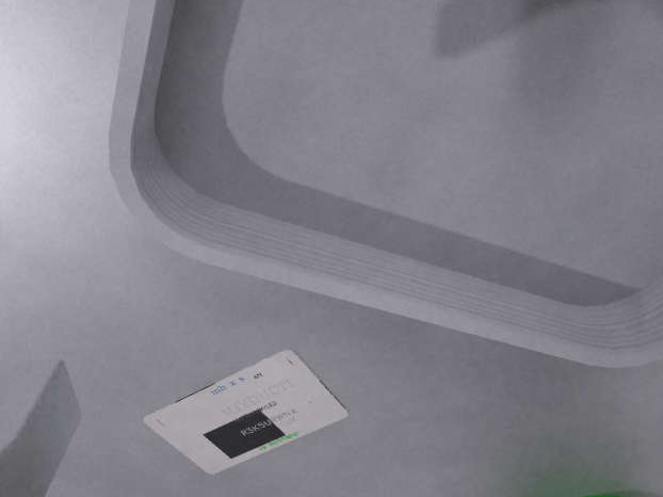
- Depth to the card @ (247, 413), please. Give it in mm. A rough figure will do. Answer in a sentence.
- In camera coordinates, the card @ (247, 413) has a depth of 267 mm.
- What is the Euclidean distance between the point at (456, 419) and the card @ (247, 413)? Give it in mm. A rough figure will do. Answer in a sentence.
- The actual distance between the point at (456, 419) and the card @ (247, 413) is close to 104 mm.
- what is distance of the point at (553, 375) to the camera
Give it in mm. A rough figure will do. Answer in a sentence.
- From where the picture was taken, the point at (553, 375) is about 262 mm away.
